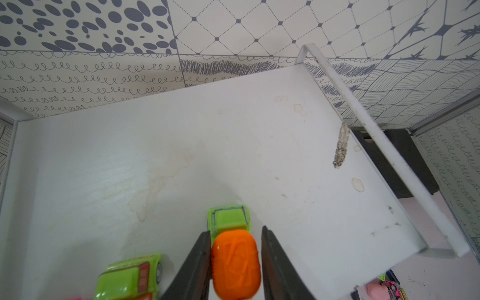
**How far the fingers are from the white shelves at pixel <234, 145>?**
The white shelves at pixel <234, 145> is 77 millimetres away.

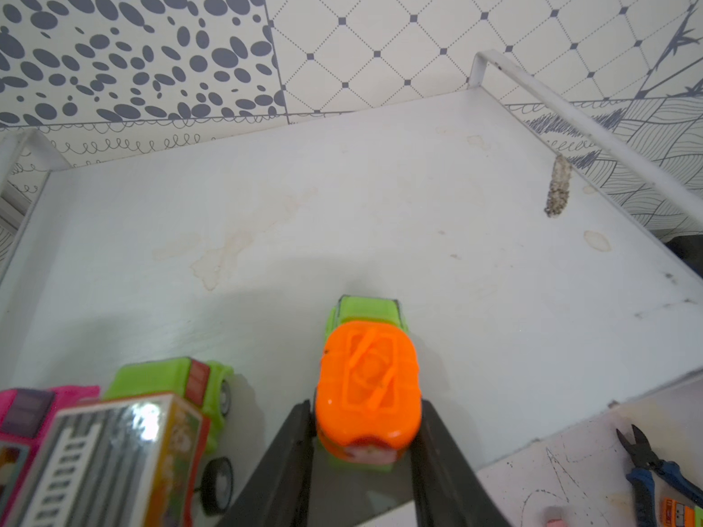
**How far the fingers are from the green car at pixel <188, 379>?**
The green car at pixel <188, 379> is 52 millimetres away.

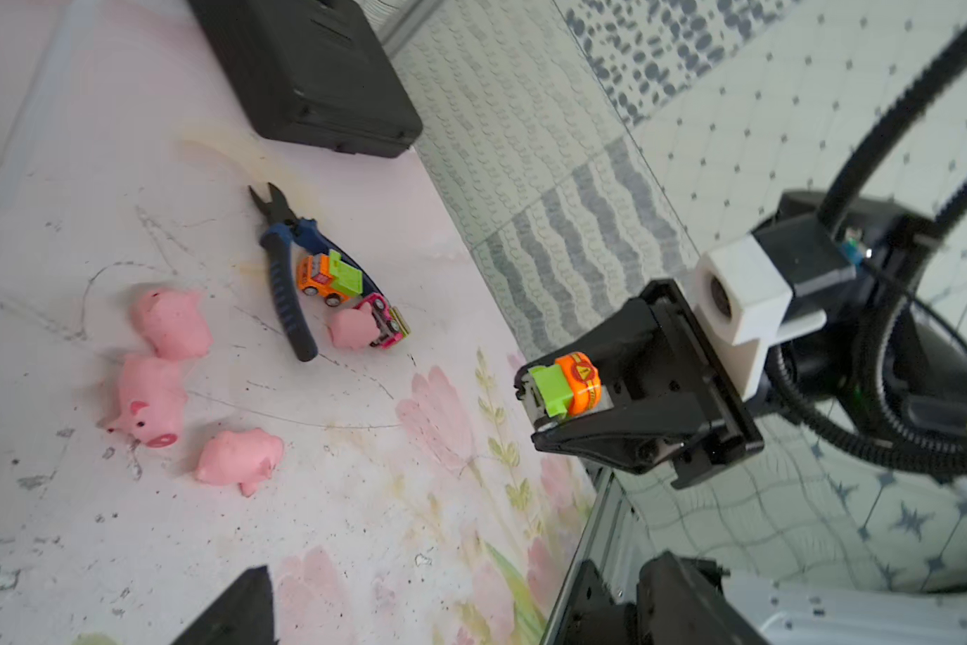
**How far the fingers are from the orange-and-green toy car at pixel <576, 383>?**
The orange-and-green toy car at pixel <576, 383> is 149 millimetres away.

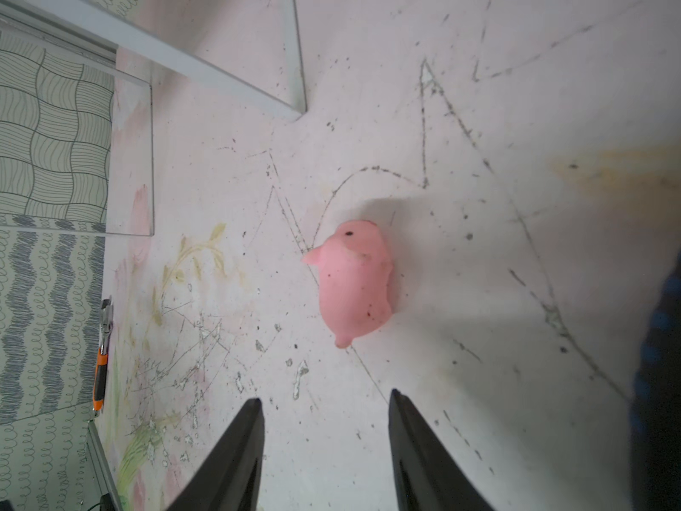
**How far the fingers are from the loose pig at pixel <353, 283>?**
The loose pig at pixel <353, 283> is 43 millimetres away.

